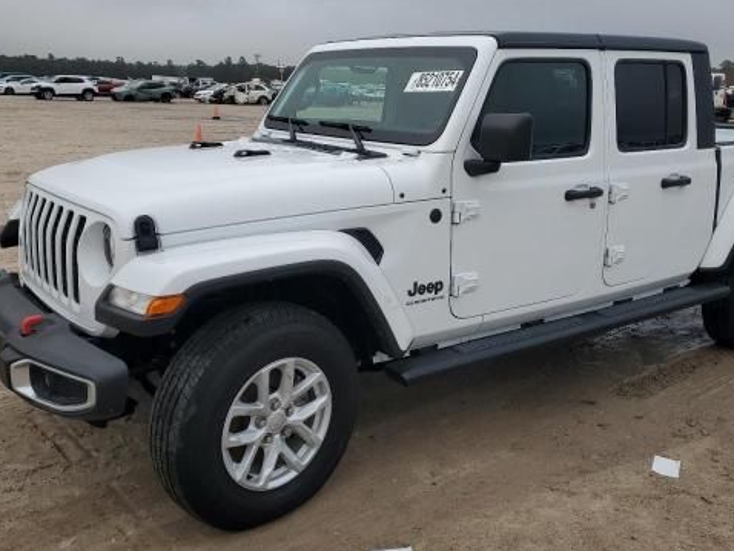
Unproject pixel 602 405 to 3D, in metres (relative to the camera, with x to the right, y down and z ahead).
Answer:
(1.36, 0.75, 4.71)

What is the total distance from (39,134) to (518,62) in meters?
18.8

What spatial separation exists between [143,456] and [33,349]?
3.31ft

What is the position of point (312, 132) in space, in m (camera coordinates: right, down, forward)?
(-0.29, -0.77, 4.38)

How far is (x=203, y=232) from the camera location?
3.12 metres

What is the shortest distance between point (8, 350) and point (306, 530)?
1.39 m

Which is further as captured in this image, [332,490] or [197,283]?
[332,490]

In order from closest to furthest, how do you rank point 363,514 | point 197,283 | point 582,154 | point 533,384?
point 197,283 < point 363,514 < point 582,154 < point 533,384

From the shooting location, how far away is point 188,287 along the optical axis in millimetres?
2922

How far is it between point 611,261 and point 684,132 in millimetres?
1013

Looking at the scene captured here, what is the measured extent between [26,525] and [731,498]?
3.06 metres

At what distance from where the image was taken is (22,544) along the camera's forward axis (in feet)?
10.7

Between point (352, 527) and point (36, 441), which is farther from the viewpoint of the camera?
point (36, 441)

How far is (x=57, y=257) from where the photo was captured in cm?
346

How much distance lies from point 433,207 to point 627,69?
5.41 feet

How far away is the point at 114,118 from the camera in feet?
92.9

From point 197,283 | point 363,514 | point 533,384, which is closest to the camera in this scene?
point 197,283

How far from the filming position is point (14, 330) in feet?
11.0

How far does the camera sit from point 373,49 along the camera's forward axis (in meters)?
4.42

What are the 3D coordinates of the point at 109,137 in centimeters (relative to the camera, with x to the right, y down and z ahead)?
(-642, -345, 2041)

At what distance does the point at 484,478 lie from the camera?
385cm

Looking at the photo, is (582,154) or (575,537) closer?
(575,537)

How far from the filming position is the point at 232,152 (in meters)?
4.10
